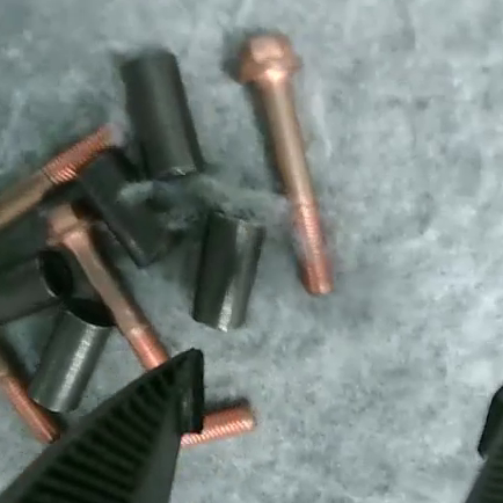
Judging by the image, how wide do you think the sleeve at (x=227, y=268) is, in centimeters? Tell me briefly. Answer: The real width of the sleeve at (x=227, y=268) is roughly 1.8 cm.
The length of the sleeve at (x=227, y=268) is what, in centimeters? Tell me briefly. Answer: The span of the sleeve at (x=227, y=268) along its longest direction is 3.4 cm.
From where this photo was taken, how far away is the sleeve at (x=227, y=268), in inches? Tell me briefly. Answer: The estimated depth of the sleeve at (x=227, y=268) from the camera is 6.0 in.
